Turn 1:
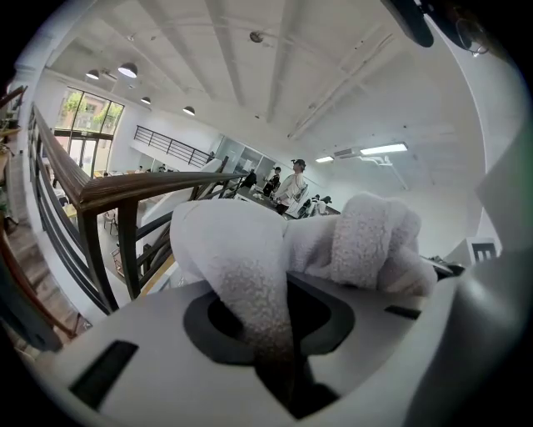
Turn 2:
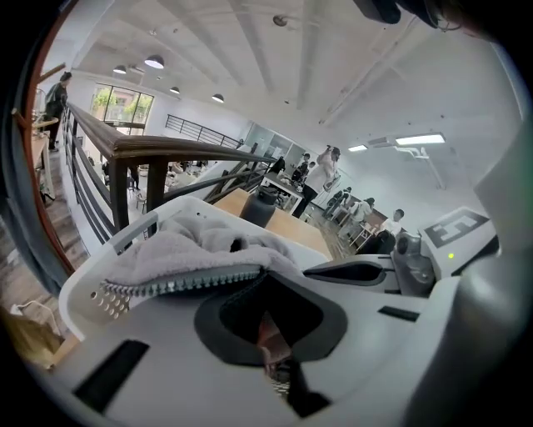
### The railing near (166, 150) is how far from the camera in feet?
Its depth is about 1.0 ft.

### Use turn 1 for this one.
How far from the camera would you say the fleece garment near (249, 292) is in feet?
Looks like 0.2 ft.

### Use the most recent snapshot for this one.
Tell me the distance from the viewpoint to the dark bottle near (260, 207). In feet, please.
Maybe 1.7 ft.

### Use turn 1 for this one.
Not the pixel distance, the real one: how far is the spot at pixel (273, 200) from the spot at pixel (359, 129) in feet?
roughly 9.4 ft

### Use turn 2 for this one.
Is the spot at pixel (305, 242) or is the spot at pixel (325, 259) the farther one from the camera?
The spot at pixel (305, 242) is deeper.

